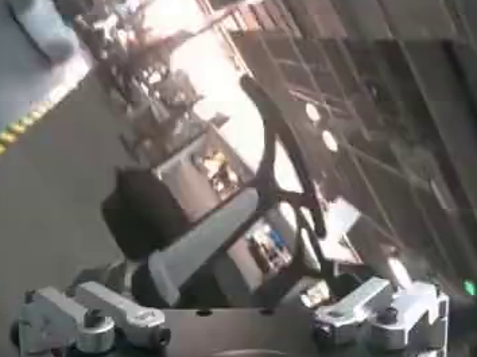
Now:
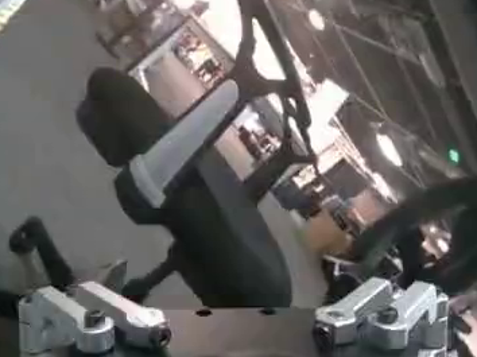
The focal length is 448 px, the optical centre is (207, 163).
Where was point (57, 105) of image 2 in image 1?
[75, 199]
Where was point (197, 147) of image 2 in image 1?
[214, 249]
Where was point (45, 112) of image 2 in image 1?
[63, 204]
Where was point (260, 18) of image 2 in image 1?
[282, 135]
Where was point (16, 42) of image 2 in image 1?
[47, 137]
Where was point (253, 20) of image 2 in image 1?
[276, 137]
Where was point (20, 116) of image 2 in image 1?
[40, 206]
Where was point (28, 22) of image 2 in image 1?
[60, 119]
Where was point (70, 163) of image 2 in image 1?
[80, 257]
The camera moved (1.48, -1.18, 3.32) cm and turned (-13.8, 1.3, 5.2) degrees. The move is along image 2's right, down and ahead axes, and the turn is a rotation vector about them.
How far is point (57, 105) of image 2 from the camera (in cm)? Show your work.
In image 1: (75, 199)
Lens distortion: small
Corrected for the turn = (75, 199) rotated by (13.8, -1.3, -5.2) degrees = (62, 103)
Shift in x = 62 - 57 = 5 px, too small to triangulate
Estimated depth ~ 210.3 cm
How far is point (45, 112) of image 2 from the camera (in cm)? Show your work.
In image 1: (63, 204)
Lens distortion: small
Corrected for the turn = (63, 204) rotated by (13.8, -1.3, -5.2) degrees = (51, 109)
Shift in x = 51 - 45 = 6 px, too small to triangulate
Estimated depth ~ 191.6 cm
